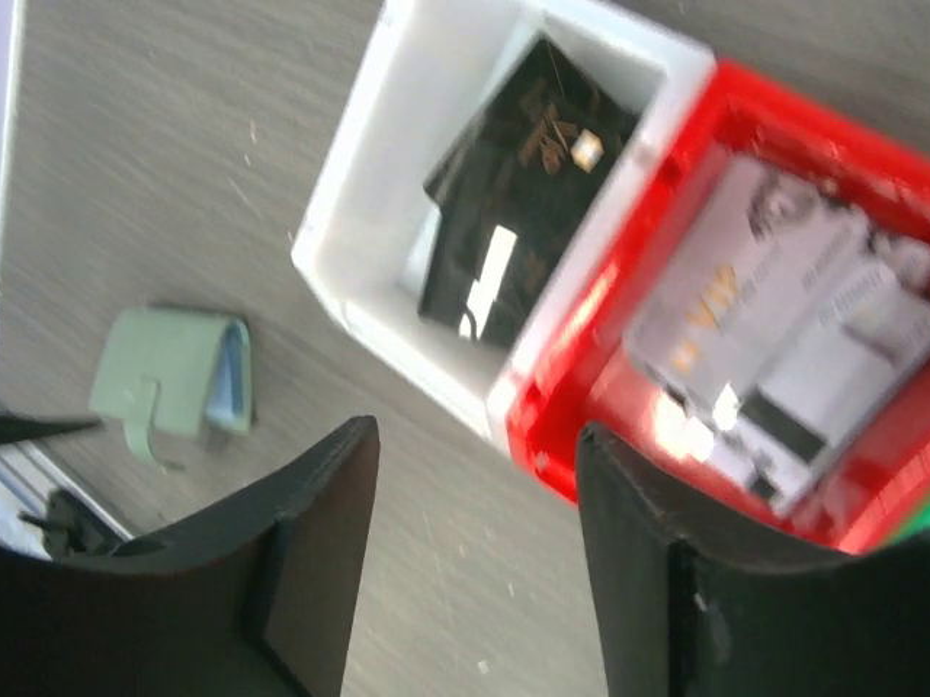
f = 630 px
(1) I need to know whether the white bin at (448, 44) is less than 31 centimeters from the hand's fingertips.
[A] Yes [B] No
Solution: A
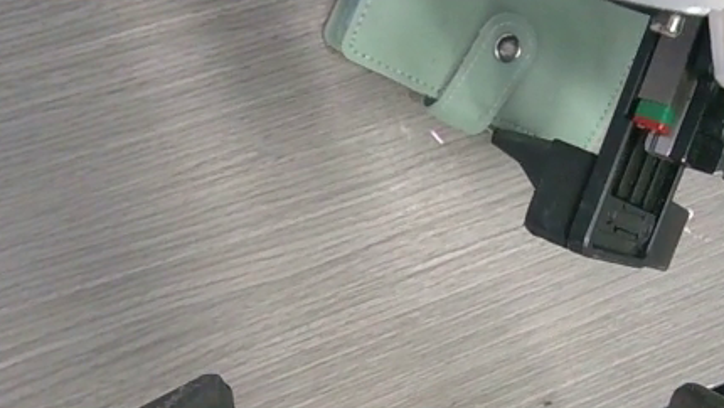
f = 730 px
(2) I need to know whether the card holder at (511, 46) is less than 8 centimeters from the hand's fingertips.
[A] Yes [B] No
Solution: B
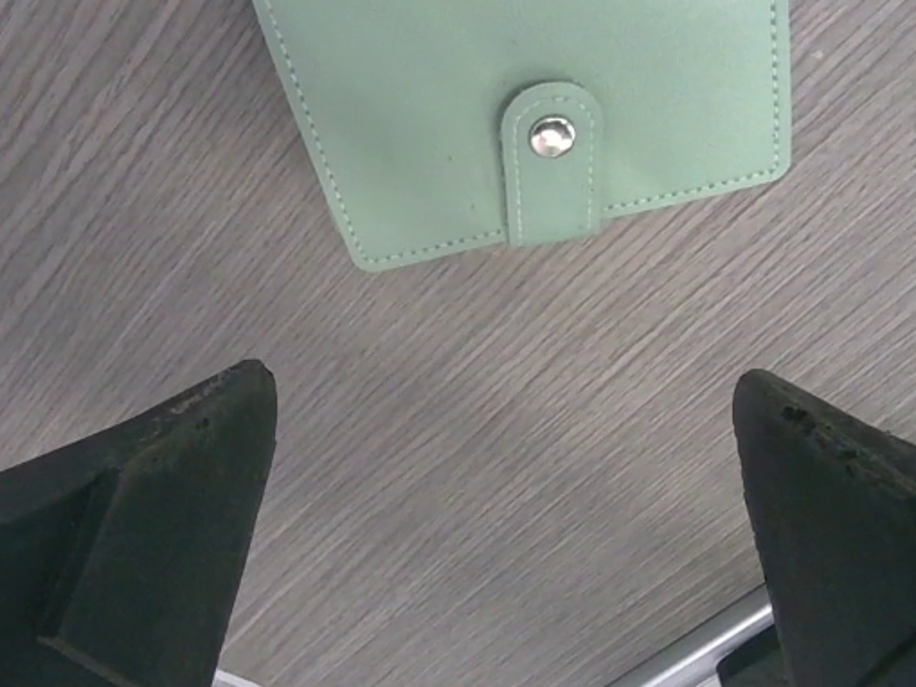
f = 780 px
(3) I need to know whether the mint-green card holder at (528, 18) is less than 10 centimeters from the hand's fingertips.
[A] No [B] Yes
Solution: B
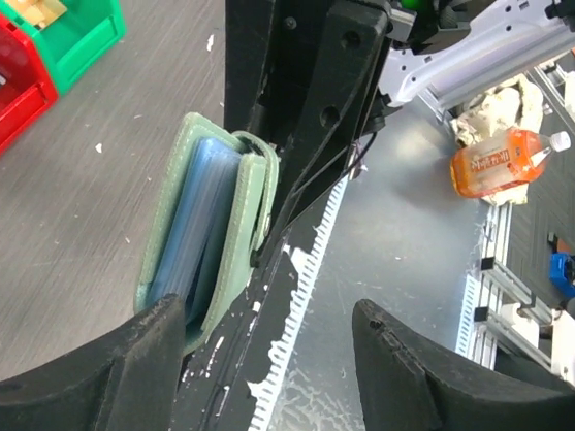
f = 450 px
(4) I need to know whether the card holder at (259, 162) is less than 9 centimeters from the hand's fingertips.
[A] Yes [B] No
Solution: A
